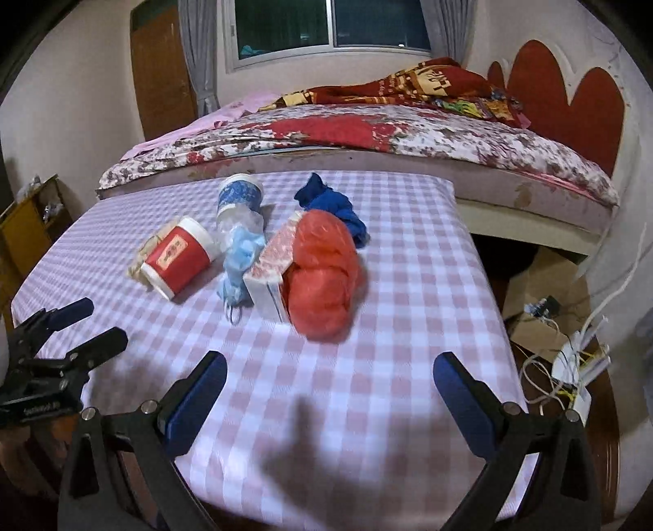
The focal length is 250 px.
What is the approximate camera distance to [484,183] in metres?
0.475

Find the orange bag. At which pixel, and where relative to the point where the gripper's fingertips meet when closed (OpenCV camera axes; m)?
[324, 273], offset (-0.005, -0.043, 0.053)

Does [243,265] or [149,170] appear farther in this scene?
[149,170]

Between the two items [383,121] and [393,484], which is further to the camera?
[383,121]

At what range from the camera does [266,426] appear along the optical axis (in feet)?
0.487

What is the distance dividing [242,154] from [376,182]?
0.350 meters

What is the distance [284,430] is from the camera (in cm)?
14.7

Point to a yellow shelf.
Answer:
(24,229)

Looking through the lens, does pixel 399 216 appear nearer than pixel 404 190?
Yes

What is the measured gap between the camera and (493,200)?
1.640 ft

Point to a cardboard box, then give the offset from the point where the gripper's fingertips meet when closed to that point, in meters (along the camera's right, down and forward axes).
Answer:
(542, 293), offset (0.778, 0.007, 0.539)

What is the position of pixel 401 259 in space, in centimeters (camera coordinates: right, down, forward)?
(7.8, -2.4, 26.3)

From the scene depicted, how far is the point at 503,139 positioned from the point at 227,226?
2.146ft

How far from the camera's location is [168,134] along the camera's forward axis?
0.823 m

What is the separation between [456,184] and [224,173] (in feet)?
1.883

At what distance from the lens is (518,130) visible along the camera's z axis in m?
0.746

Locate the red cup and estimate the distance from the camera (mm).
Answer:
(178, 259), 228 mm

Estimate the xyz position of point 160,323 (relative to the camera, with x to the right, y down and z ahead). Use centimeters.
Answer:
(-18.0, 4.5, 22.2)

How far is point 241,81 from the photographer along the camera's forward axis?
1451 millimetres

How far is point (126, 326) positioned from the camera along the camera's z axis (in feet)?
0.722

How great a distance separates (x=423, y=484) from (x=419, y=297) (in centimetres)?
16.0
